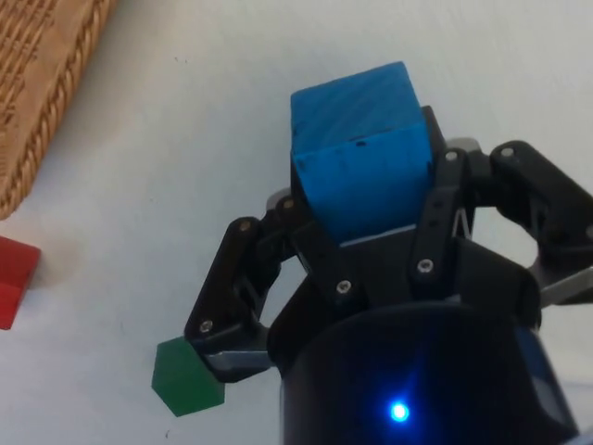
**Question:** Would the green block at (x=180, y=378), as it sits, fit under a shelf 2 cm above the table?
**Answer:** No

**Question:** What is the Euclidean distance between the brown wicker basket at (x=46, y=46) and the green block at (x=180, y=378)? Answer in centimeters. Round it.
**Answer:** 29

